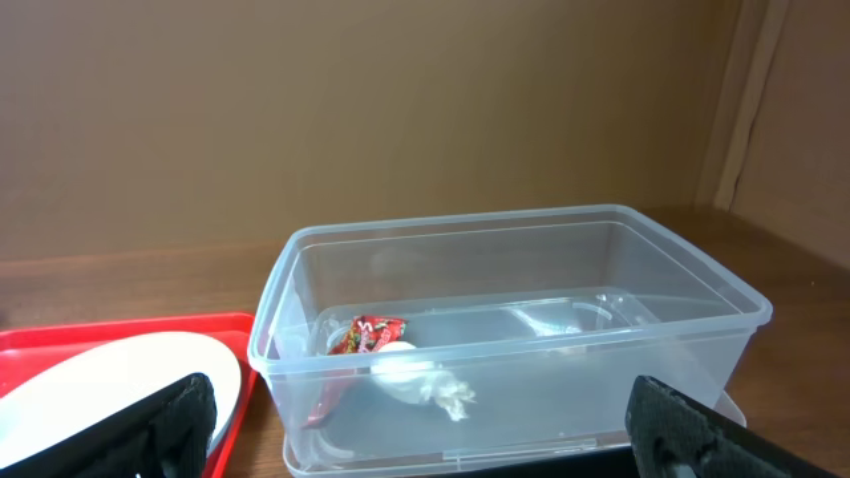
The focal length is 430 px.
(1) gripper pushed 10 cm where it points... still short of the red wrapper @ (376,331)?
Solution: yes
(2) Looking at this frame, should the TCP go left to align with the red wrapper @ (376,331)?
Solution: yes
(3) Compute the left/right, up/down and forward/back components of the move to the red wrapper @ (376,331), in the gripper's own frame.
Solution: 4.2 cm to the left, 16.8 cm down, 24.8 cm forward
